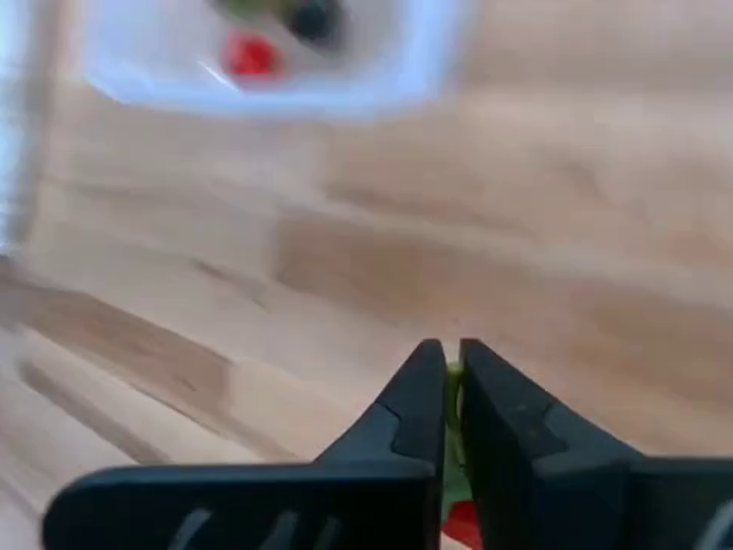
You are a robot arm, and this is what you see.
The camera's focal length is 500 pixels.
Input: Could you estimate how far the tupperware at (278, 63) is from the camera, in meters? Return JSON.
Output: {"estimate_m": 0.235}
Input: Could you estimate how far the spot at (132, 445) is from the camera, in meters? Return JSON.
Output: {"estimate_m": 0.317}
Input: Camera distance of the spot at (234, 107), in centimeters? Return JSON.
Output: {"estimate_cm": 25.5}
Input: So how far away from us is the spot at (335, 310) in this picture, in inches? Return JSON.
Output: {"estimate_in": 8.6}
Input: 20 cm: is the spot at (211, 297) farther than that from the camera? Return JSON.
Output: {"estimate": true}
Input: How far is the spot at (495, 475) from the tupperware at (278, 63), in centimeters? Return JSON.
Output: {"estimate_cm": 21.6}
